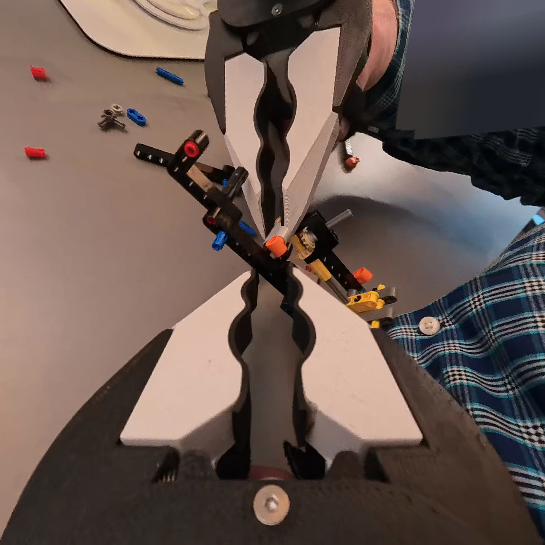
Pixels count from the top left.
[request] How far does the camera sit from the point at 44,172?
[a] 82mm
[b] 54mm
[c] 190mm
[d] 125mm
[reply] [c] 190mm
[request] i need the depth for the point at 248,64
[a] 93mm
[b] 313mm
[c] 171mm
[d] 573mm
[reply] [c] 171mm
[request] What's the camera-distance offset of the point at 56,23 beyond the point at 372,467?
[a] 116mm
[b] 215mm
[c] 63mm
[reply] [b] 215mm
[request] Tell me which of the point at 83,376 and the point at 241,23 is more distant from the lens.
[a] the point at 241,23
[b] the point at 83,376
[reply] [a] the point at 241,23
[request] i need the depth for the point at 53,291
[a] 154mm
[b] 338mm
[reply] [a] 154mm
